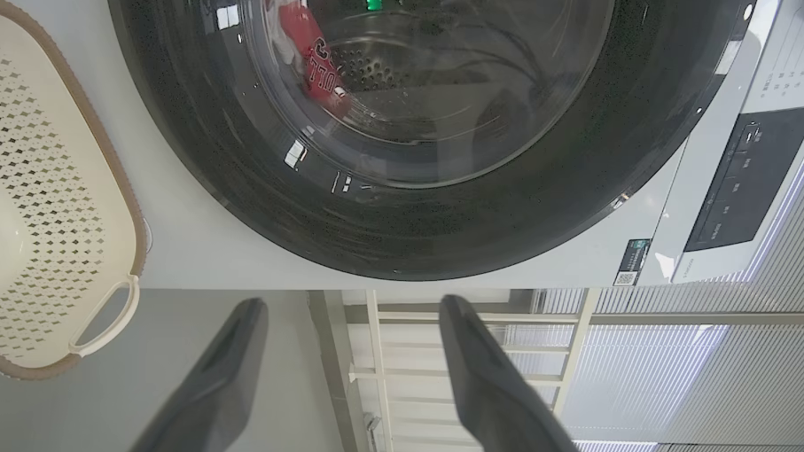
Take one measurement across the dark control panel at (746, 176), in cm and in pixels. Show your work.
True span ≈ 14.4 cm
Endpoints: (712, 247), (779, 110)
Apparent span = sqrt((779 - 712)^2 + (247 - 110)^2) = 153 px
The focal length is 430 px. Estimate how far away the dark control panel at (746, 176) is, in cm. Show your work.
Depth = focal length * true span / apparent span = 430 * 14.4 / 153 = 40.5 cm
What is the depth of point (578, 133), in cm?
35.6
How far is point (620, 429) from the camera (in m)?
1.673
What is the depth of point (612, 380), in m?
1.563
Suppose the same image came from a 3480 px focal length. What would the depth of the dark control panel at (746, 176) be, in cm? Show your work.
Depth = focal length * true span / apparent span = 3480 * 14.4 / 153 = 327.5 cm
